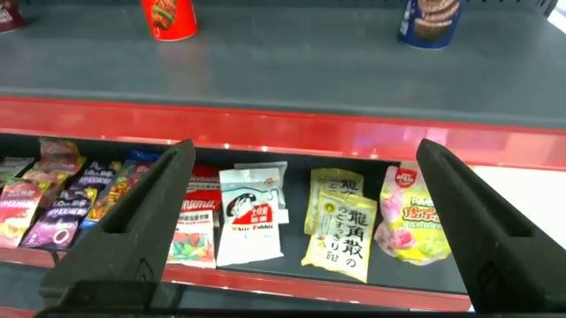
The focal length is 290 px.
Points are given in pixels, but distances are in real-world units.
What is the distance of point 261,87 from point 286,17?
0.22 m

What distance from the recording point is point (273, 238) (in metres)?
0.62

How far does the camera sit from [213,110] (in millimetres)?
270

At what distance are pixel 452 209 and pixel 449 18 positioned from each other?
1.047ft

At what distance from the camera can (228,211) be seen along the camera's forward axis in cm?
64.9

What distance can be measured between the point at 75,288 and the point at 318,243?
581mm

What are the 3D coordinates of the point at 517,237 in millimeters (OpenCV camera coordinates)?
(63, 21, 79)

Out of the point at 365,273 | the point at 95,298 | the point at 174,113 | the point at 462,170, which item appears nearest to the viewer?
the point at 95,298

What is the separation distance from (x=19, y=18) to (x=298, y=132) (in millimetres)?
496

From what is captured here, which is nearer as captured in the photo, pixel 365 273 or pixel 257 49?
pixel 257 49

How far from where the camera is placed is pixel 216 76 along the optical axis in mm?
316

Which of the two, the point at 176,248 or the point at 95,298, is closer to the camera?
the point at 95,298

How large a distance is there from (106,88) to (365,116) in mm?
265

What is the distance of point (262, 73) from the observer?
12.62 inches

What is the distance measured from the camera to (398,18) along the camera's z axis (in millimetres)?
441

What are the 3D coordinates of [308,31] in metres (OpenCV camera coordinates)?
(0.034, -0.181, 0.411)

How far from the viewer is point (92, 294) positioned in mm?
61

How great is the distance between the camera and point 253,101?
0.28 meters

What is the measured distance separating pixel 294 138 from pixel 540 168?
0.742 ft

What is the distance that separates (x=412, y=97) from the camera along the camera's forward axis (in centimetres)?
28.0

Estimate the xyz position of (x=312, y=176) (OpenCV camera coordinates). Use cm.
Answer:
(7.3, 4.3, 74.3)

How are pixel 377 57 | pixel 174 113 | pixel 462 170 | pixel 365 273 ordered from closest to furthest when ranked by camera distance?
1. pixel 462 170
2. pixel 174 113
3. pixel 377 57
4. pixel 365 273
